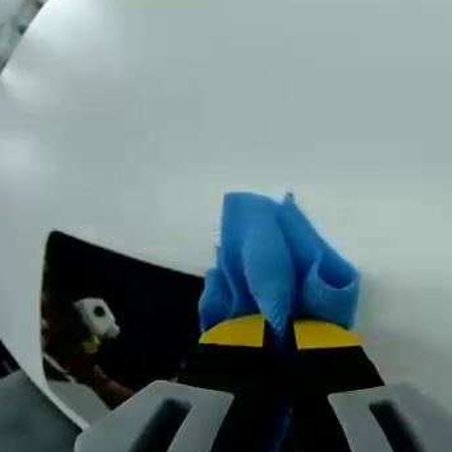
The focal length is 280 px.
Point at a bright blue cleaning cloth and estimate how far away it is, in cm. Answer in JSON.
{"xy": [276, 271], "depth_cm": 11.0}
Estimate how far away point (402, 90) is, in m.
0.145
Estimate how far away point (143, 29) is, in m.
0.226
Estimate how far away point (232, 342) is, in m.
0.082
